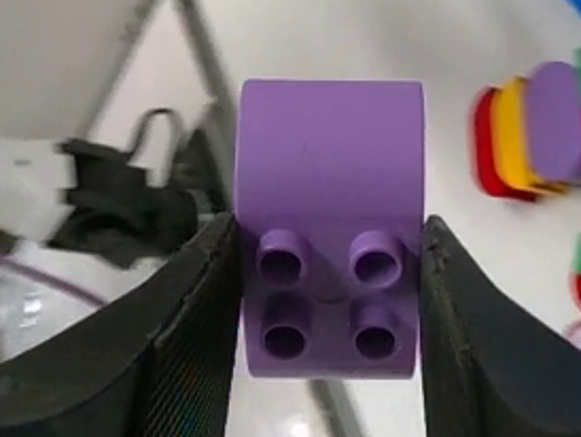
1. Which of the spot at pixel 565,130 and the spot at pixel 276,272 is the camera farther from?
The spot at pixel 565,130.
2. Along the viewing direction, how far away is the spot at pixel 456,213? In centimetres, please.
51 cm.
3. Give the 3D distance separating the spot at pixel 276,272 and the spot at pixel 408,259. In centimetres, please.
2 cm.
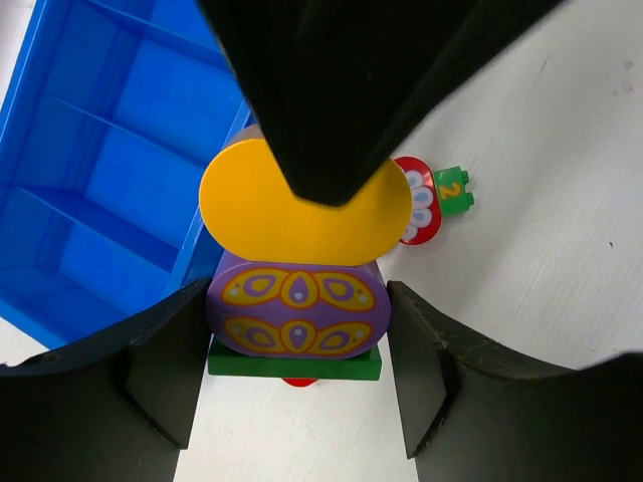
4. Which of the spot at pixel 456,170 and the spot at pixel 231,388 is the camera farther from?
The spot at pixel 231,388.
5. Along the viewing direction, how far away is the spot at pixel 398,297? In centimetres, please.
12 cm.
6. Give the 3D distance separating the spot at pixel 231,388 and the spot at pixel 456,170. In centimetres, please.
26 cm.
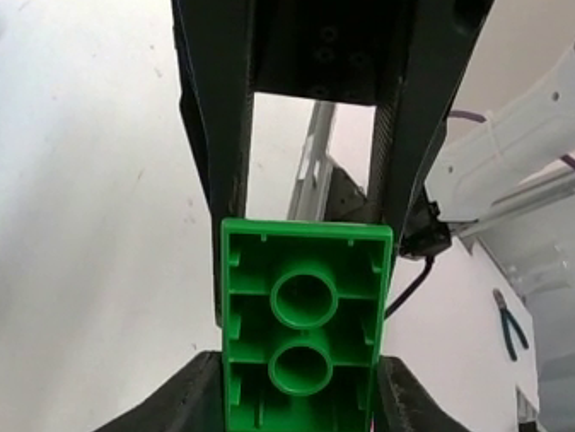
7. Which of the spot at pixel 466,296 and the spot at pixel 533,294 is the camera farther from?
The spot at pixel 533,294.
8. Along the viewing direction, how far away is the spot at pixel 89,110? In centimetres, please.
51 cm.
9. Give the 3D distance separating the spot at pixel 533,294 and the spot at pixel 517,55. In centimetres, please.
49 cm.
